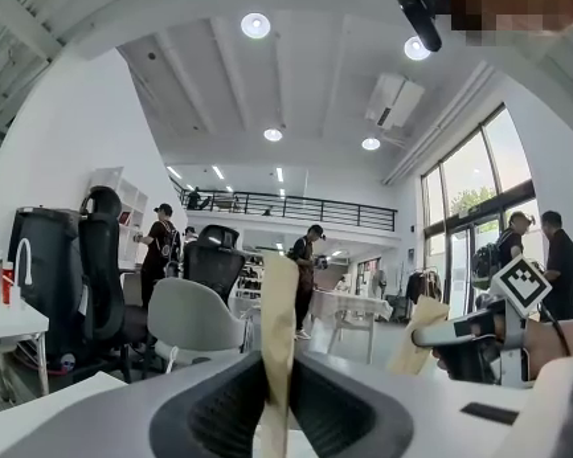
From the viewpoint of this photo, pixel x=353, y=240 is 19.0 feet away.
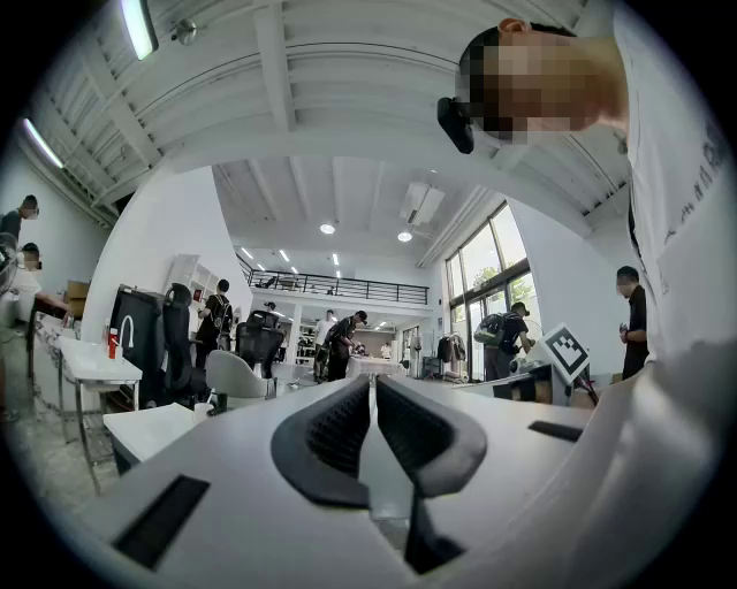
From the viewpoint of this photo, pixel x=374, y=261 is 22.7 feet away.
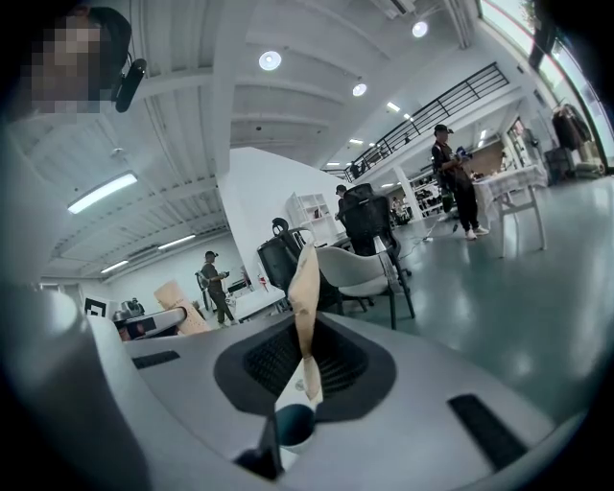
From the viewpoint of this photo, pixel x=426, y=140 is 10.3 feet away.
